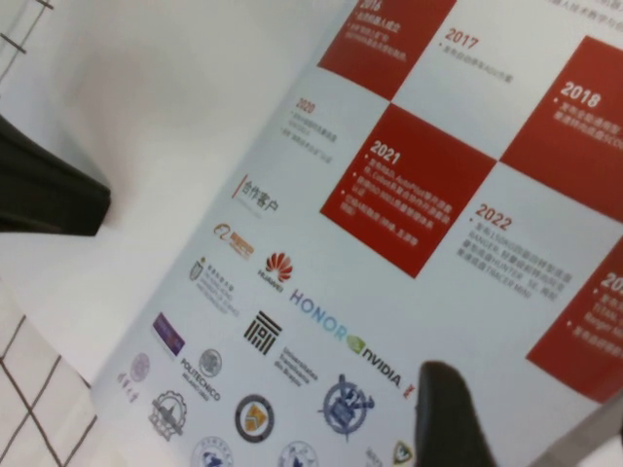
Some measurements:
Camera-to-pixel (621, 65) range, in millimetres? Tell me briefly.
Looks like 186 mm.

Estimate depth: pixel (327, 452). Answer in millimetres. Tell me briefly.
204 mm or so.

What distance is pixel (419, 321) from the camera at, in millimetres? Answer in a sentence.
The depth is 198 mm.

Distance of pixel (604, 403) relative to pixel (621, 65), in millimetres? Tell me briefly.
Best guess: 104 mm.

